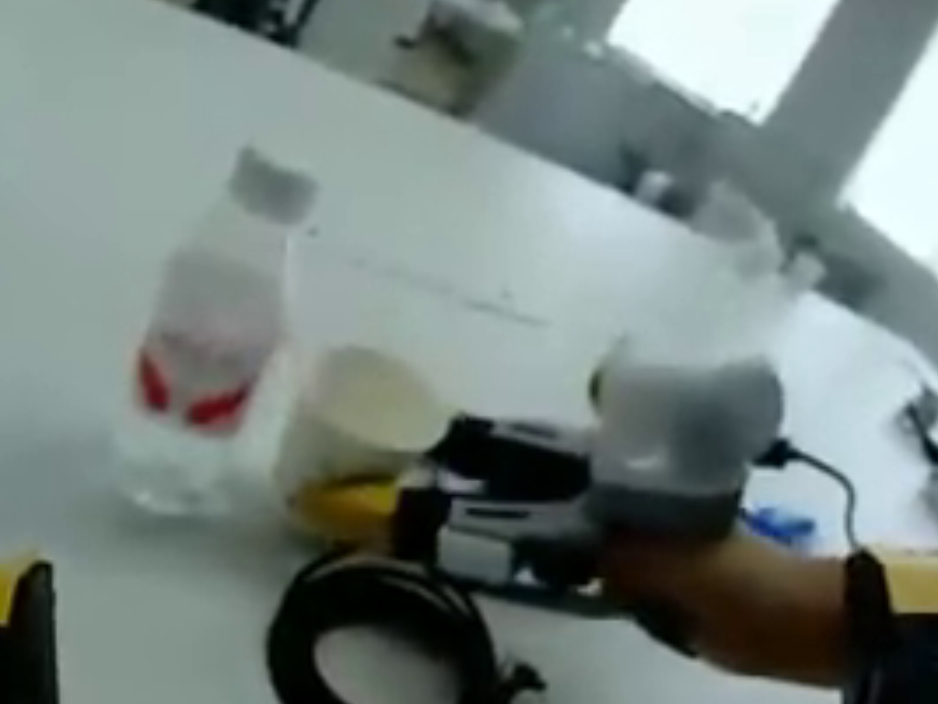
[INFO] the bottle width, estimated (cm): 4.9
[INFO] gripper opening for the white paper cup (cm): 7.4
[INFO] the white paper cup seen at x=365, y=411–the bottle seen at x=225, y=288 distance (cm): 9.6
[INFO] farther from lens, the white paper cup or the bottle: white paper cup
